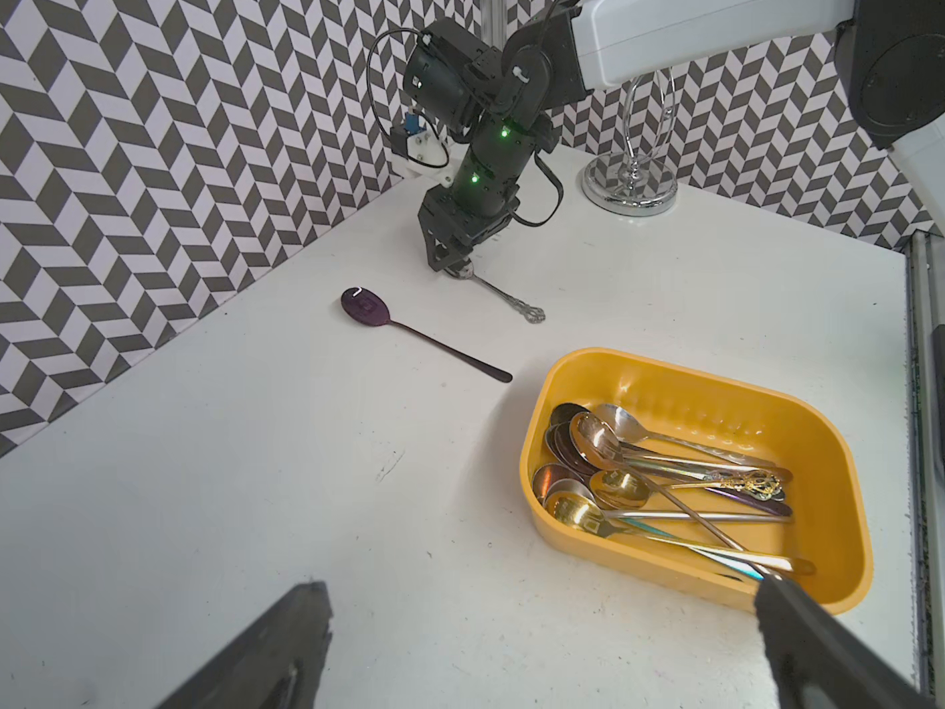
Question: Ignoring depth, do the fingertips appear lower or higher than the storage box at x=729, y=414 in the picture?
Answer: The fingertips are lower in the picture.

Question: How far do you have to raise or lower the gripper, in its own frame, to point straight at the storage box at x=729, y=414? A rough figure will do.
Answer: Move 160mm down.

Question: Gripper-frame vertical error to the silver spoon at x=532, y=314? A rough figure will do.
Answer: You'd move 128mm down.

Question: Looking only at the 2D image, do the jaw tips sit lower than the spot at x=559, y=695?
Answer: No.

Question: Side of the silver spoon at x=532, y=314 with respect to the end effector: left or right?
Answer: The answer is right.

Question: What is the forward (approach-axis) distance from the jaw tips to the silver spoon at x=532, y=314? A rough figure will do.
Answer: 401mm ahead.

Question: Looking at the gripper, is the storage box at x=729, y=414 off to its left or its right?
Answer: right

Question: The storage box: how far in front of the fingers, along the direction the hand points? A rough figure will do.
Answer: 269mm in the pointing direction.

